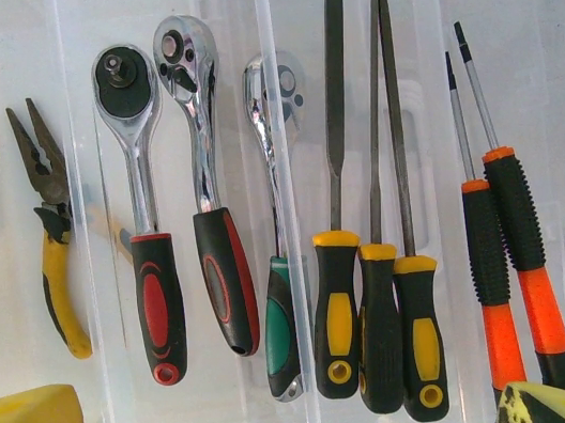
**Question:** To move the tool box at pixel (550, 57) farther from the frame's centre, would a right or left pan of the camera help?
**Answer:** left

**Question:** Suppose the arm on whichever side of the frame is closer handles the red-and-black-handled ratchet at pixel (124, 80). Is that the left-side arm?
**Answer:** yes

**Question:** If the gripper and the red-and-black-handled ratchet were listed in the camera's left-to-right order, would the red-and-black-handled ratchet come last?
**Answer:** no

